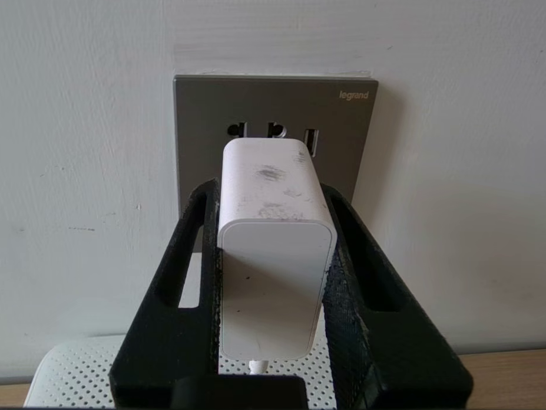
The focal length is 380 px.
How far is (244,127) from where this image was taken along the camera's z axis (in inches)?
6.64

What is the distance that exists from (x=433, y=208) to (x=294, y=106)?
4.10 inches

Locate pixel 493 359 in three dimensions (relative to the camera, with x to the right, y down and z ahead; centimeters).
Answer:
(17.2, 12.1, 31.2)

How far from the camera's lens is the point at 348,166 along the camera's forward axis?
0.188m

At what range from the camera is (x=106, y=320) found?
0.720ft

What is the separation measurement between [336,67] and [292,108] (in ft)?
0.086

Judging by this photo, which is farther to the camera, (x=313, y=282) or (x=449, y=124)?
(x=449, y=124)

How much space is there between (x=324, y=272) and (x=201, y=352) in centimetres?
4.5

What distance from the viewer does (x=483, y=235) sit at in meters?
0.236

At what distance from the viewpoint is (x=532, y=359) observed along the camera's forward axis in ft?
1.038

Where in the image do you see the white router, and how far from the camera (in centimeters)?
(75, 376), 20.3 centimeters

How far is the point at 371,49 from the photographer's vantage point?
17.0 cm

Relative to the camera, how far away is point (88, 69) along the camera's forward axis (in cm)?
15.1

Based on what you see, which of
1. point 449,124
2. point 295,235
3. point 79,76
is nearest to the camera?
point 295,235

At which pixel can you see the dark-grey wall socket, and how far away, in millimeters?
(209, 111), 162 millimeters

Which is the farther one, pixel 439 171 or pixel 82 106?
pixel 439 171

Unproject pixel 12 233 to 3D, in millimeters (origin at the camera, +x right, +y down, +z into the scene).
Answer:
(-133, 15, 181)

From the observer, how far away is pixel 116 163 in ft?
0.569

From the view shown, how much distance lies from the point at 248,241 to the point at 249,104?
8.6 centimetres

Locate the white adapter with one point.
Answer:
[274,258]
